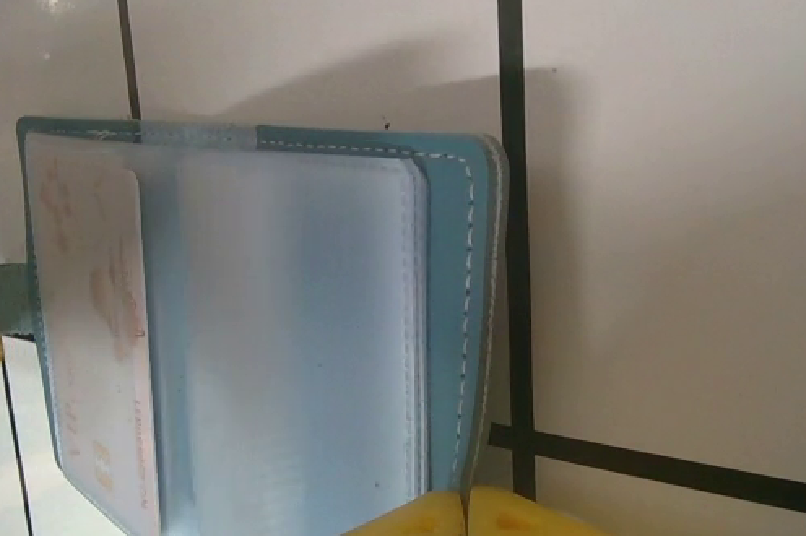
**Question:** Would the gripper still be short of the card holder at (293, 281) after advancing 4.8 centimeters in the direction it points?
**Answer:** No.

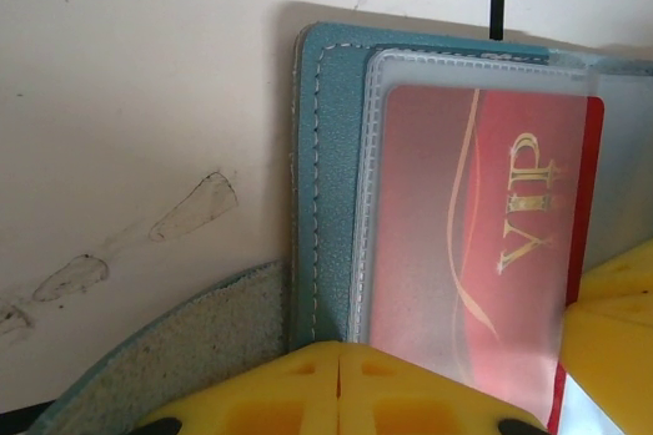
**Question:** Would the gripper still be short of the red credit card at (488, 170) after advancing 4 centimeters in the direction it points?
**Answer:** No.

